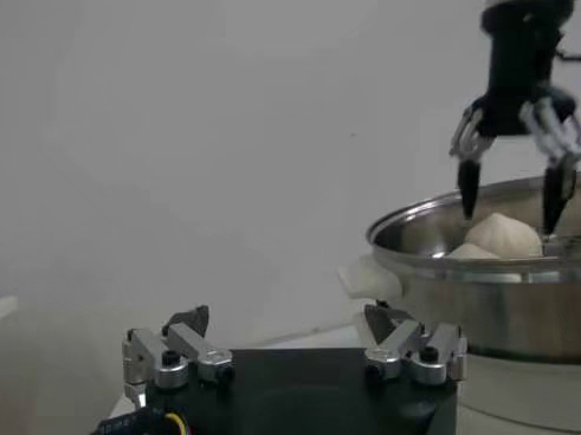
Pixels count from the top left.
<question>Am I right that the point at (x=192, y=84) is closer to the camera than the point at (x=491, y=280), or not?
(A) Yes
(B) No</question>
<answer>B</answer>
<question>which is deeper the point at (x=165, y=90) or the point at (x=466, y=224)
(A) the point at (x=466, y=224)
(B) the point at (x=165, y=90)</question>
<answer>B</answer>
<question>What's the depth of the point at (x=36, y=221) in this frame?
(A) 44.6 cm
(B) 94.4 cm
(C) 64.9 cm
(D) 30.7 cm</question>
<answer>C</answer>
<question>camera to the point at (x=25, y=250) distance pls
(A) 31.3 cm
(B) 65.6 cm</question>
<answer>B</answer>
<question>What's the distance to the point at (x=37, y=128) from the camera position?
(A) 110.5 cm
(B) 62.5 cm
(C) 20.0 cm
(D) 35.3 cm</question>
<answer>B</answer>
<question>Please give distance of the point at (x=37, y=128) from the point at (x=36, y=221).
(A) 6.7 cm
(B) 16.0 cm
(C) 4.3 cm
(D) 10.4 cm</question>
<answer>B</answer>
